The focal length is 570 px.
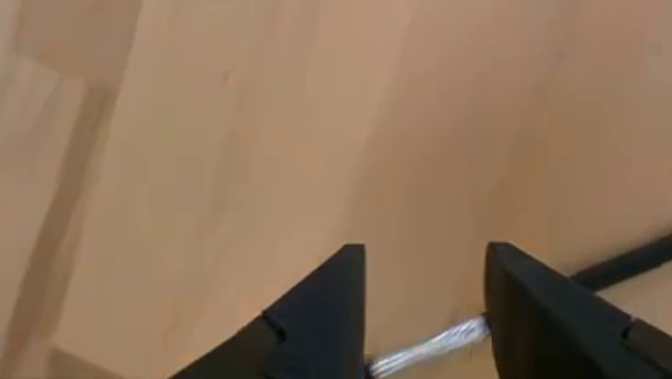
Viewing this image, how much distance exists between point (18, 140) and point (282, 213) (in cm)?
10.6

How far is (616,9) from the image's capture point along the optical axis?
0.166 meters

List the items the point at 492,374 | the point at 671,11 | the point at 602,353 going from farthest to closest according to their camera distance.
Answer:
the point at 492,374 > the point at 671,11 > the point at 602,353

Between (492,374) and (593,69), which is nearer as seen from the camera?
(593,69)

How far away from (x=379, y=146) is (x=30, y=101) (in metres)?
0.132

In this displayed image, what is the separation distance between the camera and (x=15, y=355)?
232mm

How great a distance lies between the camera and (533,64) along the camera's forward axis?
173 mm

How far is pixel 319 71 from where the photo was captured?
0.619 feet

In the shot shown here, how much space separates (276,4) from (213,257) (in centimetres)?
9.1

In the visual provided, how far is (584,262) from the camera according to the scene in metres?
0.179

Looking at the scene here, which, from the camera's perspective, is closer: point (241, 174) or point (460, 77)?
point (460, 77)

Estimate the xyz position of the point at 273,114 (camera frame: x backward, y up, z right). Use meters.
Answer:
(-0.194, 0.025, -0.021)

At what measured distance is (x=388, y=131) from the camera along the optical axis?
18.7cm

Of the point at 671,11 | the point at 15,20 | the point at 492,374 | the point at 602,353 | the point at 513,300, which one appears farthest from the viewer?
the point at 15,20

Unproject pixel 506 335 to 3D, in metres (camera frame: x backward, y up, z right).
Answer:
(-0.088, -0.022, 0.026)

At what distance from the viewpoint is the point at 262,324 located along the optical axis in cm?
7.3

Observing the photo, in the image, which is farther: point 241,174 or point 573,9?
point 241,174

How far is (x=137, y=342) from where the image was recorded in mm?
219

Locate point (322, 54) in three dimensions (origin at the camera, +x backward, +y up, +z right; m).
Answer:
(-0.188, 0.044, -0.004)

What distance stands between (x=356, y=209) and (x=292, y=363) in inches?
5.13

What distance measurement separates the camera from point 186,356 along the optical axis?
21.5cm

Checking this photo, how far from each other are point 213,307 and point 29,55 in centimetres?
11.5

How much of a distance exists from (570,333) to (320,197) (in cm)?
13.3
